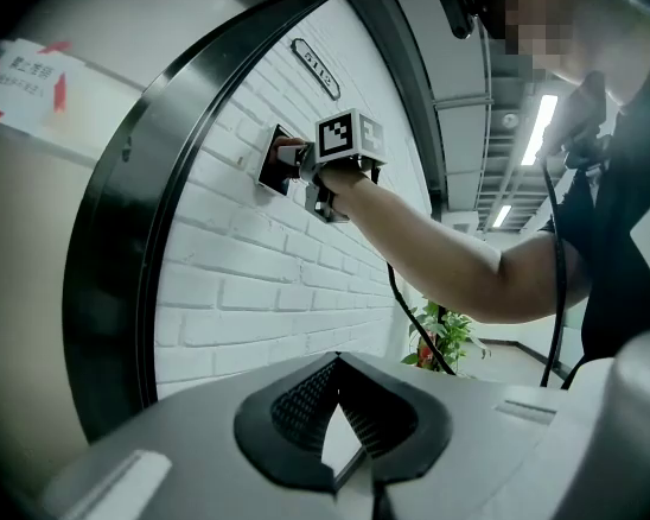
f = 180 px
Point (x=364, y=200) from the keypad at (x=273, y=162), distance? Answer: ~8.6 in.
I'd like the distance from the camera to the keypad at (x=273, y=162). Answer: ~13.1 in.
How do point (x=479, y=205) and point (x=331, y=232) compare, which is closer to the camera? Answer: Point (x=331, y=232).
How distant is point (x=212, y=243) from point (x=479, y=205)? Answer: ~194.5 in.
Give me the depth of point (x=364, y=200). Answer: ~9.3 in.
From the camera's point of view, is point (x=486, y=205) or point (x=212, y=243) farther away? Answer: Point (x=486, y=205).
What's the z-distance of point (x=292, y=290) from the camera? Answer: ~16.9 in.
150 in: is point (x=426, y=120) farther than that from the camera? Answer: No.
